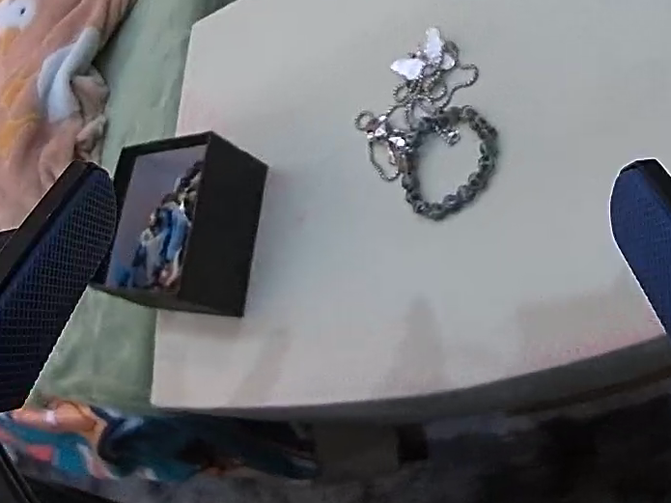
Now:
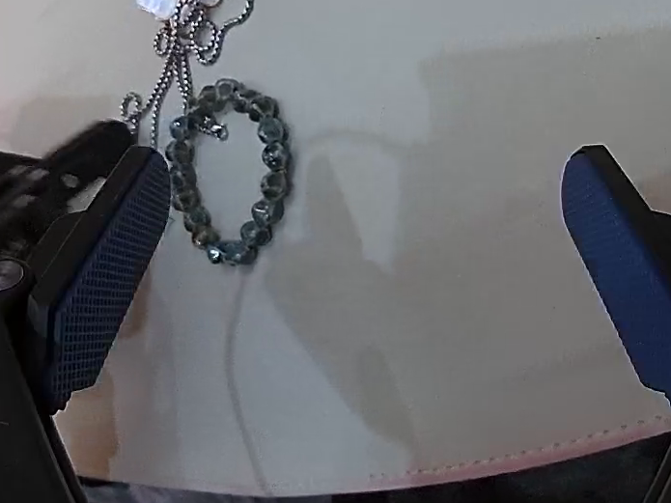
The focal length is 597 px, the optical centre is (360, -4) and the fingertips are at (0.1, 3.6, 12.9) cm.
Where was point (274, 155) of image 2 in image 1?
[486, 162]
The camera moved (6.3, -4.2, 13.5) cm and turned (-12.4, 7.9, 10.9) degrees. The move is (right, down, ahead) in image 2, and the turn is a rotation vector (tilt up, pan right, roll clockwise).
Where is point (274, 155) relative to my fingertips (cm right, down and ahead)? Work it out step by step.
In image 1: (486, 162)
Lens distortion: small
With the camera's turn undone = (486, 162) rotated by (12.4, -7.9, -10.9) degrees = (415, 10)
Disparity in y = 10 - 155 = -145 px
Pixels from centre = 10 - (-4) = 14 px
Depth = (focal length × move down - pixels from centre × move ahead) / disparity = (597 × (-4.2) - 14 × 13.5) / (-145) = (-2507.4 - 189) / (-145) = -2696.4 / (-145) = 18.6 cm
Right of the camera = (x - centre x) × depth / focal length = (274 - 360) × 18.6 / 597 = -2.7 cm
Down from the camera = (y - centre y) × depth / focal length = (155 - (-4)) × 18.6 / 597 = 5.0 cm
Offset = (right, down, depth) - fingertips = (-2.7, 5.0, 18.6) - (0.1, 3.6, 12.9) = (-2.8, 1.4, 5.7) cm
Between the fingers? no
